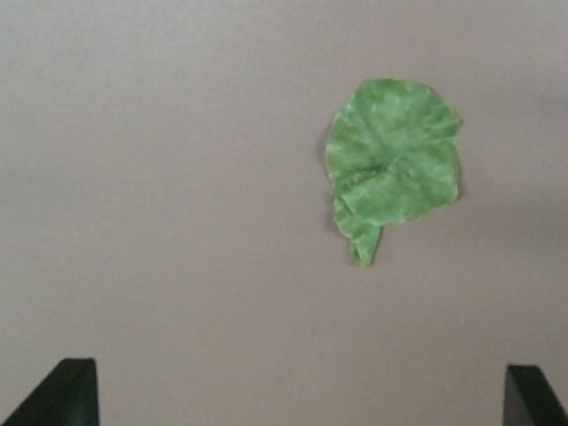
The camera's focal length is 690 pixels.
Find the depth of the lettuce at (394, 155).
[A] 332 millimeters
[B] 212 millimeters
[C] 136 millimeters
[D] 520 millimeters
[D] 520 millimeters
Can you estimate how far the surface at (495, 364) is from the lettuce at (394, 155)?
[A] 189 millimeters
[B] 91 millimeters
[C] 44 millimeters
[A] 189 millimeters
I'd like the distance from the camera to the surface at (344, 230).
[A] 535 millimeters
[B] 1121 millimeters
[A] 535 millimeters
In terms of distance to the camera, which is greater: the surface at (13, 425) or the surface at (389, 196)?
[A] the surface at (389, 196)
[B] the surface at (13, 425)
[A] the surface at (389, 196)
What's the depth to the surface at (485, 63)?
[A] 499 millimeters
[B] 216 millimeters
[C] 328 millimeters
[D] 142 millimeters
[A] 499 millimeters
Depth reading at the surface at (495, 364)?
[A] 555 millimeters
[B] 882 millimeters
[A] 555 millimeters
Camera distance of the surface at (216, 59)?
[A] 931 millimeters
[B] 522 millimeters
[B] 522 millimeters
